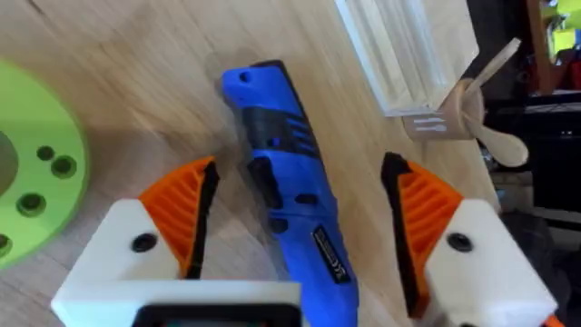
What depth does the camera see the screwdriver at pixel [286, 192] at? Use a full sentence.
=> The camera depth at the screwdriver at pixel [286, 192] is 20.3 cm.
Based on this photo, what's the distance between the surface at [271, 270] and the surface at [447, 114]? Use a full sentence.
=> The direct distance between the surface at [271, 270] and the surface at [447, 114] works out to 21.3 cm.
What is the depth value of the surface at [302, 124]? Use a full sentence.
=> The depth of the surface at [302, 124] is 20.5 cm.
From the screwdriver at pixel [286, 192], how far is the surface at [440, 268]? Use a full sentence.
=> Going straight from the screwdriver at pixel [286, 192] to the surface at [440, 268] covers 10.9 cm.
